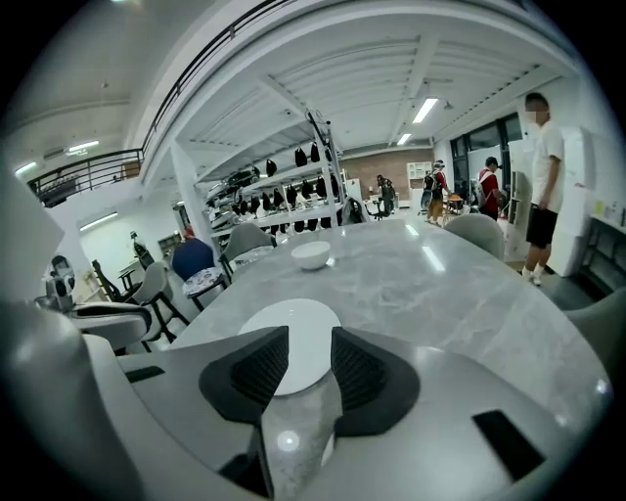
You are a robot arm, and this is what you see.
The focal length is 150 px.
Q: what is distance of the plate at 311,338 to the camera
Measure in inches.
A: 7.4
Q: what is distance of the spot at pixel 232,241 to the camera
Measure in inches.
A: 52.6
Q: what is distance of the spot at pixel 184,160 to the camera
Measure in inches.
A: 63.9
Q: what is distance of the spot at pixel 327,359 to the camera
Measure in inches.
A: 6.0
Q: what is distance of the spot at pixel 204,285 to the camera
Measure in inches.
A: 45.1
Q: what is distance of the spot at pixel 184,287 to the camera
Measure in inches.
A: 45.3
